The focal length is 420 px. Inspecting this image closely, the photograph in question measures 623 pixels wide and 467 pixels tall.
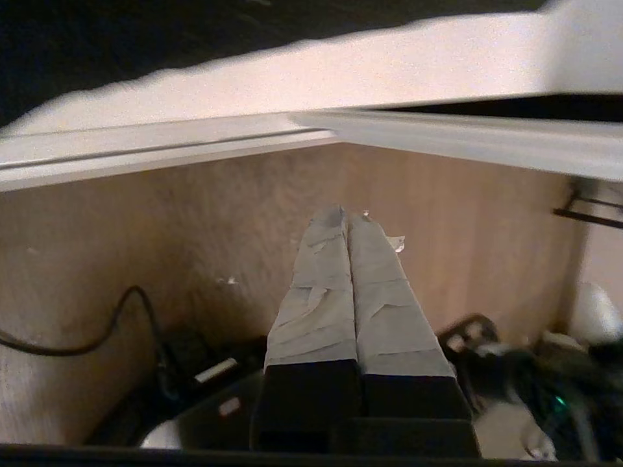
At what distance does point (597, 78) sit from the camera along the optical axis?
1.422 feet

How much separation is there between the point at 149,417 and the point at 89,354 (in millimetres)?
193

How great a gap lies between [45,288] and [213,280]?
30.5cm

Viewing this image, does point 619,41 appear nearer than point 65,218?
Yes

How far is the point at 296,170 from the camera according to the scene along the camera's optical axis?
0.96 metres

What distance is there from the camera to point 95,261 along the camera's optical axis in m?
0.71

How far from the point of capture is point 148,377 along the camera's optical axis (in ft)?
2.65

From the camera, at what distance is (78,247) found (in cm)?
68.5

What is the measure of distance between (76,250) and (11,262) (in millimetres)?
93

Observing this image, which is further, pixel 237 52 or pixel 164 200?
pixel 164 200

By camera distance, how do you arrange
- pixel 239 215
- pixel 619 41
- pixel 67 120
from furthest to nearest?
1. pixel 239 215
2. pixel 619 41
3. pixel 67 120

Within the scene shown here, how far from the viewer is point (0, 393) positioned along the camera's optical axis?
64.1 cm

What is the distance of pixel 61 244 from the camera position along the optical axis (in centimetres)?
66.8

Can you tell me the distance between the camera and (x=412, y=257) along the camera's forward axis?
1317 mm

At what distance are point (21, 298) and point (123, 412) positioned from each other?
292mm

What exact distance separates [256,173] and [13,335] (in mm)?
519

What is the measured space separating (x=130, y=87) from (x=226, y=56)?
0.06 metres

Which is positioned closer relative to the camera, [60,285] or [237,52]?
[237,52]

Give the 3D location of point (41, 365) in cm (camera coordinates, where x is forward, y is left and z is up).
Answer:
(67.4, 44.6, -21.8)

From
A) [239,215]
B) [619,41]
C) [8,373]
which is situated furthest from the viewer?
[239,215]

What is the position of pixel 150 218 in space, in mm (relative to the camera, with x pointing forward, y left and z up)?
(759, 294, 28)

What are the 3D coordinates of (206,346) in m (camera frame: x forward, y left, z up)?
(0.880, 0.223, -0.239)

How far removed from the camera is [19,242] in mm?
628
